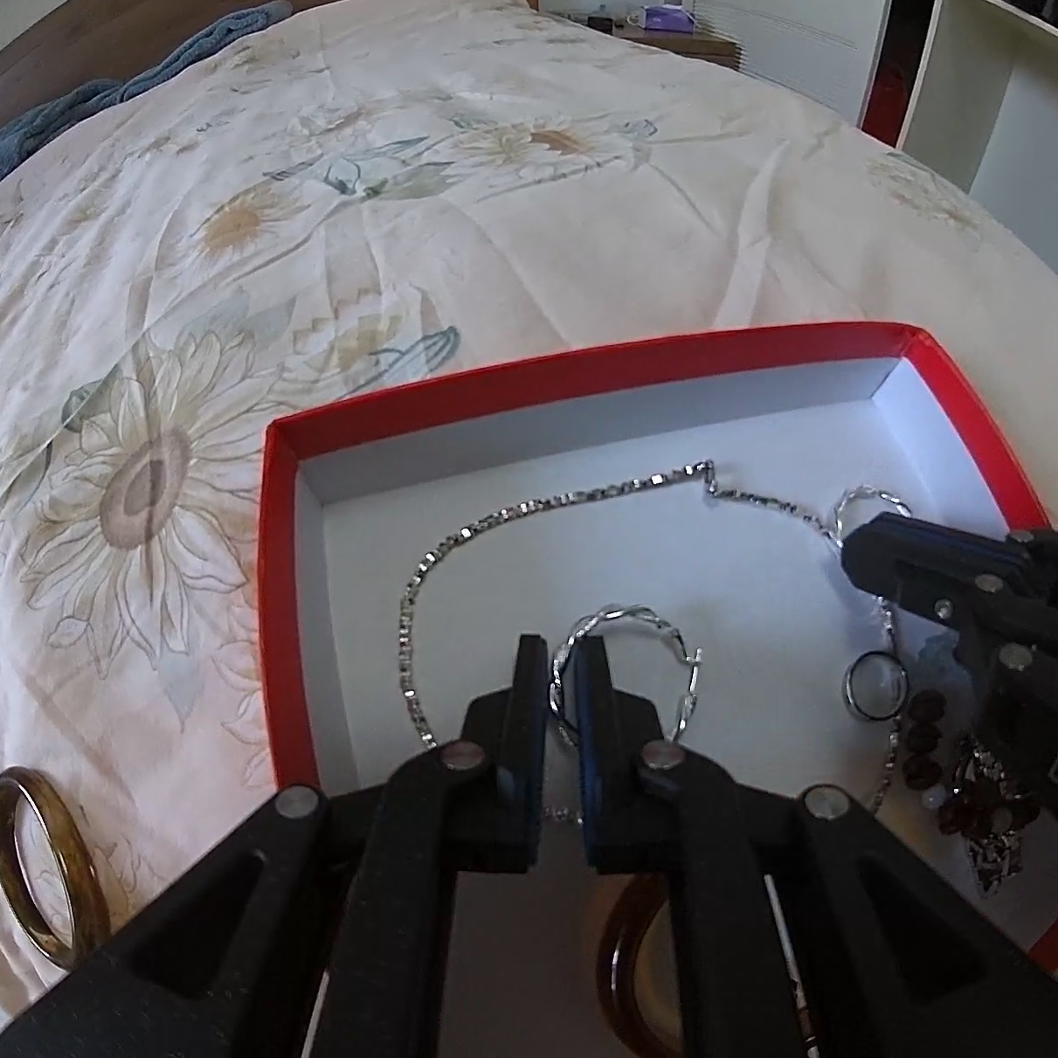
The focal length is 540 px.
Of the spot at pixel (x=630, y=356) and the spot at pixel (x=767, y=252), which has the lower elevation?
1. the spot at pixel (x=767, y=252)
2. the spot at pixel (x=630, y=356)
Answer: 1.
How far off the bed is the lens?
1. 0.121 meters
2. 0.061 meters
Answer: 1.
